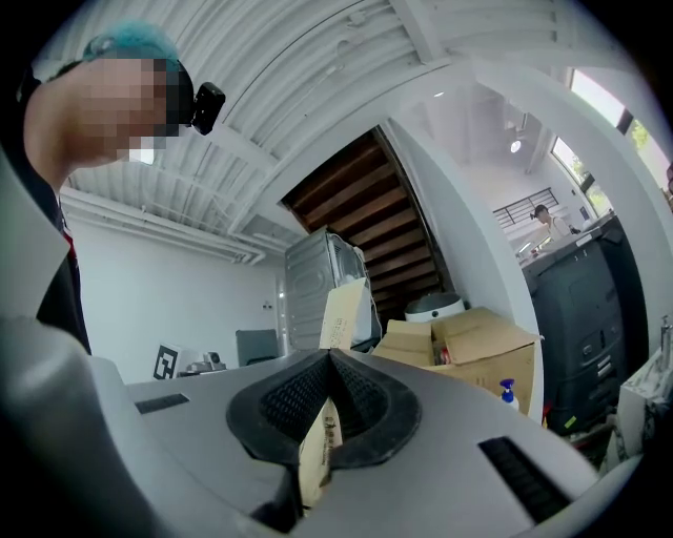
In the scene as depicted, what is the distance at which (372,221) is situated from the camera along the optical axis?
5.867 feet

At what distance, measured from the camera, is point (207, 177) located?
1.286 meters

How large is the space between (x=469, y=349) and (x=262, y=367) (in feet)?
1.831

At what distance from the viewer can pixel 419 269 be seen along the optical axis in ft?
6.683

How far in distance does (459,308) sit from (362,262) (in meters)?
0.888

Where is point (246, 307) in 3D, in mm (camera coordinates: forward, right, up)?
(2222, -1388, -605)

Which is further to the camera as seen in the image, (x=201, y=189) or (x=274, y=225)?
(x=274, y=225)

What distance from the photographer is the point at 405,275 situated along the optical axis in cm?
213.9

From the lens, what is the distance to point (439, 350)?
0.642 meters

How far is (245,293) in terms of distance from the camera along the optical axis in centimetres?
228.5

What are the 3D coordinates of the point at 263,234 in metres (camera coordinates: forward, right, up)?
(2.030, -1.000, 0.453)

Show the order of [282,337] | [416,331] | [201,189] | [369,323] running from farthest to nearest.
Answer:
[282,337] → [201,189] → [369,323] → [416,331]

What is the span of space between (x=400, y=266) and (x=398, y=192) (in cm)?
93.9

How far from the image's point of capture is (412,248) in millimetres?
1930

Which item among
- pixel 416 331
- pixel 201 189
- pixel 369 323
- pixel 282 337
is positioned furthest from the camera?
pixel 282 337

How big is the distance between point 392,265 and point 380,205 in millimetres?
839

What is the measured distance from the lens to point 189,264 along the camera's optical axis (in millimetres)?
1751

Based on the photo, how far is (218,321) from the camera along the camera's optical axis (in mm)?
1816

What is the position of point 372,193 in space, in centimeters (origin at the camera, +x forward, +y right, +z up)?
(158.2, 38.1, 79.0)

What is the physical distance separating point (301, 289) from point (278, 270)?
199.9cm

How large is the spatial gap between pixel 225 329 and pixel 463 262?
2.761 m

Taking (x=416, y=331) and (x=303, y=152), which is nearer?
(x=416, y=331)
